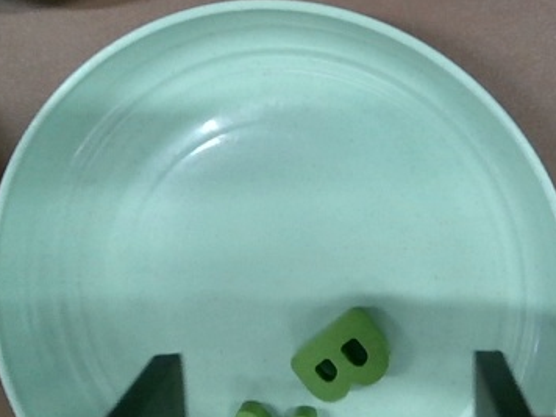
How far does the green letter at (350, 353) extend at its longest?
0.034 metres.

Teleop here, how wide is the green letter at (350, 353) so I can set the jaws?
0.023 metres.

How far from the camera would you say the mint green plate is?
0.215 metres.

